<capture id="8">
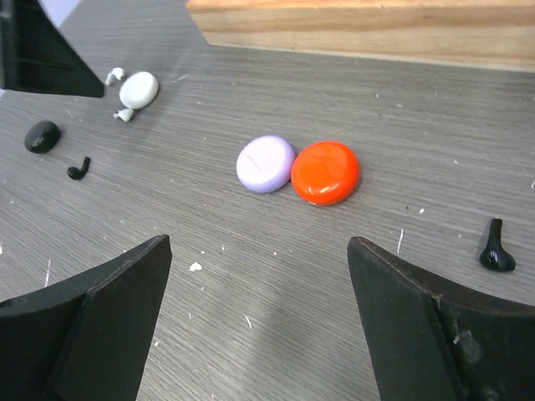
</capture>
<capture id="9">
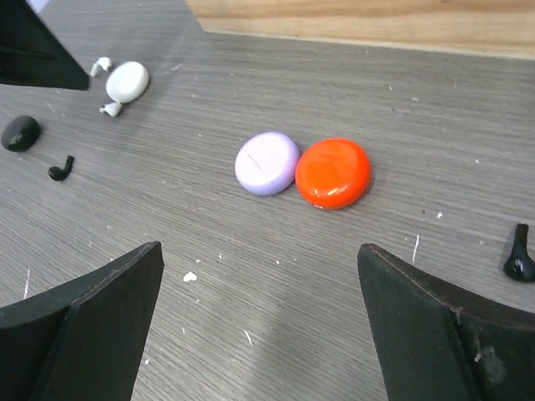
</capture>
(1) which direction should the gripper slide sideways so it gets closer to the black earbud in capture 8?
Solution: Right.
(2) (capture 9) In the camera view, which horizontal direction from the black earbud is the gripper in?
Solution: Left.
